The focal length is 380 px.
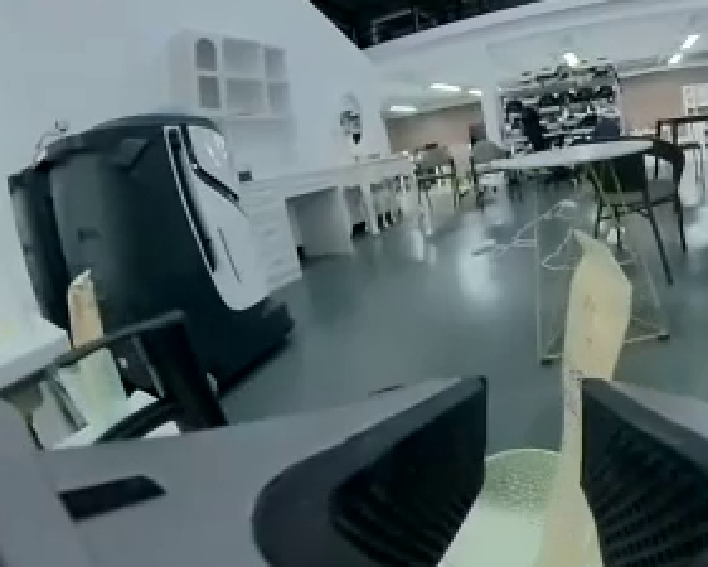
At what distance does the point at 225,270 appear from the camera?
168.7 centimetres

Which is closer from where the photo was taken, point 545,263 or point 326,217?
point 545,263

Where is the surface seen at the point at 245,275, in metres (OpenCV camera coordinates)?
(-0.463, -0.025, 1.775)

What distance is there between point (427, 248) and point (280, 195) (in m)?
1.17

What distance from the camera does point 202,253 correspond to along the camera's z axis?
63.37 inches

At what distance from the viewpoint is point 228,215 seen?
1.72m

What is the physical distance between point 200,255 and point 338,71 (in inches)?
133.39

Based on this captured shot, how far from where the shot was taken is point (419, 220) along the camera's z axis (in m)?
4.17

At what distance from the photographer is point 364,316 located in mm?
2063

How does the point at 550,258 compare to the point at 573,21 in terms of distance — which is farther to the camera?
the point at 573,21

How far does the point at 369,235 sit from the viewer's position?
13.227 feet

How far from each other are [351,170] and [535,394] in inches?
117.88

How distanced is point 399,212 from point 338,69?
1.89 m

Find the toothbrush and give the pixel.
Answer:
(585, 311)

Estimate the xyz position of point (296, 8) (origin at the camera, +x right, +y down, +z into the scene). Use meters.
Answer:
(-0.834, -2.724, 3.564)

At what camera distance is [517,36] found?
463.2 centimetres

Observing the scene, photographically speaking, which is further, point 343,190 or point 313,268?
point 343,190

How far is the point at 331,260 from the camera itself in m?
3.36

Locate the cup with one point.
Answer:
(510, 527)
